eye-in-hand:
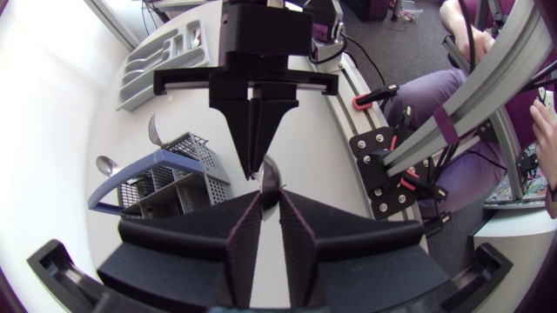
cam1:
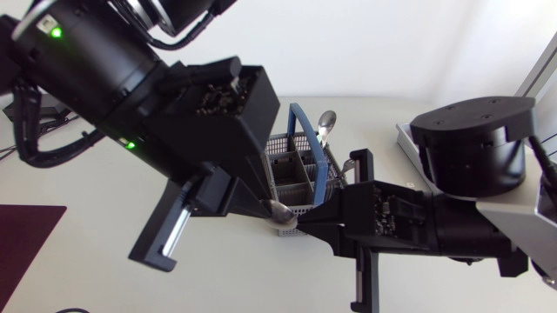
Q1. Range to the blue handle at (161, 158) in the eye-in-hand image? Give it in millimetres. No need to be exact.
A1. 210 mm.

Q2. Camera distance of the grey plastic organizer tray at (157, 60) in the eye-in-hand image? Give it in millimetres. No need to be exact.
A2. 611 mm.

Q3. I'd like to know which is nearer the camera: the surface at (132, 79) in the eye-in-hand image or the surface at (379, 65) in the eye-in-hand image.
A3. The surface at (132, 79) in the eye-in-hand image.

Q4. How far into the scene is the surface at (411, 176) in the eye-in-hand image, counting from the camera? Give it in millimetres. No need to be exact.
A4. 278 mm.

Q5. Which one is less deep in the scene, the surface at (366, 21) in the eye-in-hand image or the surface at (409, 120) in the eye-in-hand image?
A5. The surface at (409, 120) in the eye-in-hand image.

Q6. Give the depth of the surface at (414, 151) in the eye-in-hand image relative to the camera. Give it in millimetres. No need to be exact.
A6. 181 mm.

